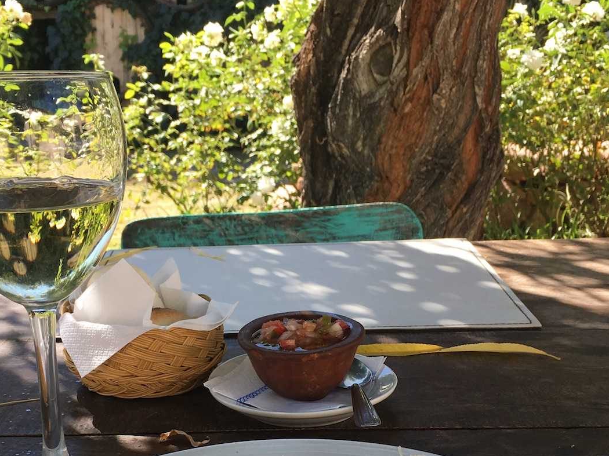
est. length of the white paper napkin at (x=272, y=401): 12.6 centimeters
the white saucer max extent: 12.3 centimeters
point-to-point distance the white saucer at (x=302, y=416)–the wicker bread basket at (x=155, y=362): 12.6 centimeters
